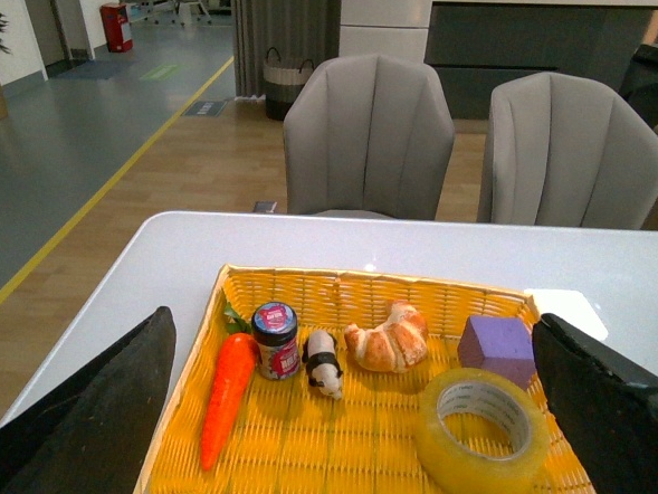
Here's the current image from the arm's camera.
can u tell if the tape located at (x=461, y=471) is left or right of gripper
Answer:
Hmm, right.
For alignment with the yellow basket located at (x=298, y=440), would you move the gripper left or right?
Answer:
Left, I think.
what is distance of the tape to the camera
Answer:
14.6 inches or so.
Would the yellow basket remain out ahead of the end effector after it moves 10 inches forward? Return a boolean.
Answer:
False
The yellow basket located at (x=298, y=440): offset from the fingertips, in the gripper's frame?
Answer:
You'd move 0.7 inches to the left, 12.7 inches down and 7.7 inches forward.
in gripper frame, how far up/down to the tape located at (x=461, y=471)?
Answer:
For the arm to point straight at the tape located at (x=461, y=471), its up/down shift in the gripper's own frame is 11.4 inches down.
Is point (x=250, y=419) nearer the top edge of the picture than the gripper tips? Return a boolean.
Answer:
False.
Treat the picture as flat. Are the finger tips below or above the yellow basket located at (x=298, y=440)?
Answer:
The finger tips appear above the yellow basket located at (x=298, y=440) in the picture.
